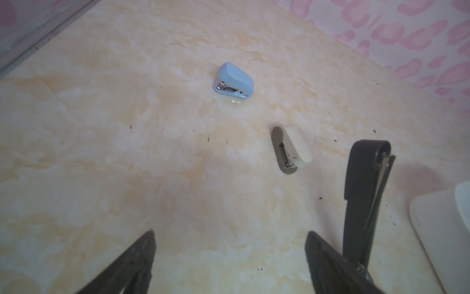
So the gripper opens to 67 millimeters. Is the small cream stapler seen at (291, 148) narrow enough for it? yes
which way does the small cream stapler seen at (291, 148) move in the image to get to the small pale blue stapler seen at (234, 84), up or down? up
